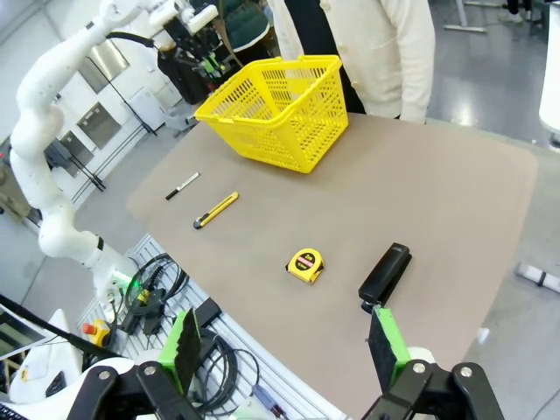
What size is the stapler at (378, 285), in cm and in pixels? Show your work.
Actual size: about 12.0 cm
Edge pixels: (363, 309), (405, 246)
Apparent size = sqrt((405 - 363)^2 + (309 - 246)^2) = 76 px
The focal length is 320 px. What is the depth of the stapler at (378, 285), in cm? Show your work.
Depth = focal length * actual size / apparent size = 320 * 12.0 / 76 = 50.5 cm
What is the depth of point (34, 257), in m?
3.566
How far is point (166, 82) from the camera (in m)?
4.206
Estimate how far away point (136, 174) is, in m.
3.591
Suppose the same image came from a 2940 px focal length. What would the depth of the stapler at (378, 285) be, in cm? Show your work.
Depth = focal length * actual size / apparent size = 2940 * 12.0 / 76 = 464.2 cm
